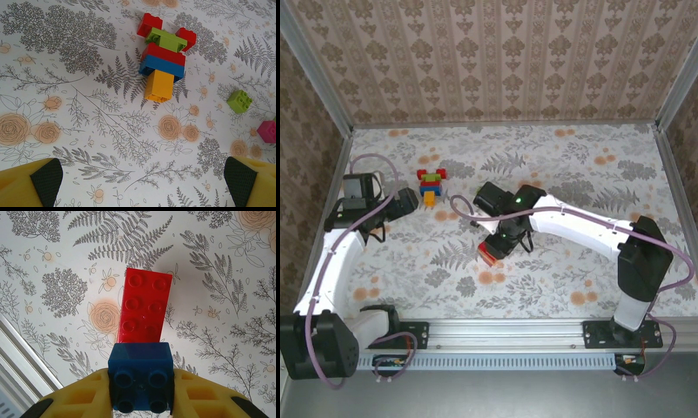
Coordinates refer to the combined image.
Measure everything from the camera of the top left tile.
The breadth of the loose light green brick at 239,101 is about 1.5 inches.
A straight line from the magenta brick at 268,131 to the loose light green brick at 239,101 would be 3.4 inches long.
From where the picture was taken, the magenta brick at 268,131 is about 12.3 inches away.
